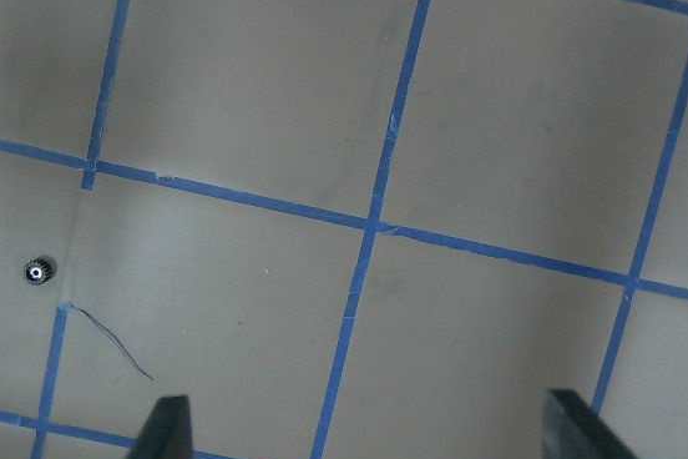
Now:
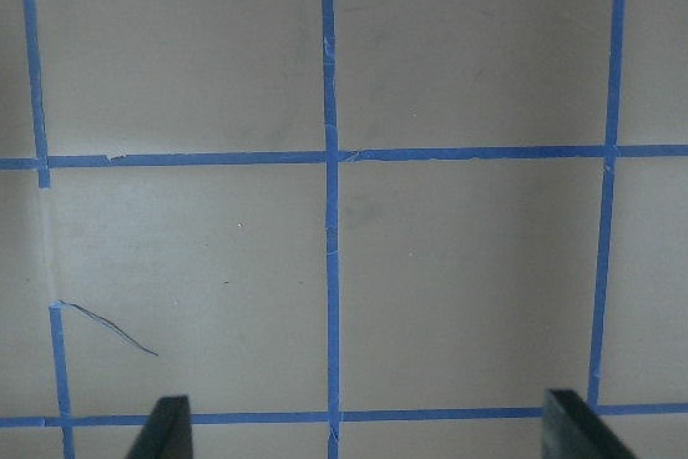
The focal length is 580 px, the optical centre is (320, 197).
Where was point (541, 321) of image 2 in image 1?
[532, 429]
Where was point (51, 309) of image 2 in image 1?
[59, 310]
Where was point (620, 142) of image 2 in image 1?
[642, 276]
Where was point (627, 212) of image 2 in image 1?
[635, 343]
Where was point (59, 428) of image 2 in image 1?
[33, 430]
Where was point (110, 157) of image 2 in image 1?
[158, 176]
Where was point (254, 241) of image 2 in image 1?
[277, 289]
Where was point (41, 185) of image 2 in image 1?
[83, 186]
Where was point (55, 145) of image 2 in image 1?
[108, 151]
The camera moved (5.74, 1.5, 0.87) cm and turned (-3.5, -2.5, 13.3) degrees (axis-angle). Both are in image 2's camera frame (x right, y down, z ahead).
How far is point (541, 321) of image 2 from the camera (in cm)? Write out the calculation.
In image 1: (532, 429)
Lens distortion: small
Corrected for the turn = (532, 429) rotated by (3.5, 2.5, -13.3) degrees = (600, 336)
Shift in x = 600 - 541 = 59 px
Pixels from centre = 600 - 320 = 280 px
Depth = (focal length * move right - pixels from centre * move ahead) / shift = (580 * 5.74 - 280 * 0.87) / 59 = (3329.2 - 243.6) / 59 = 3085.6 / 59 = 52.3 cm
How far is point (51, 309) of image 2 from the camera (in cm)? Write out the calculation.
In image 1: (59, 310)
Lens distortion: small
Corrected for the turn = (59, 310) rotated by (3.5, 2.5, -13.3) degrees = (119, 324)
Shift in x = 119 - 51 = 68 px
Pixels from centre = 119 - 320 = -201 px
Depth = (focal length * move right - pixels from centre * move ahead) / shift = (580 * 5.74 - (-201) * 0.87) / 68 = (3329.2 - (-174.87)) / 68 = 3504.07 / 68 = 51.5 cm
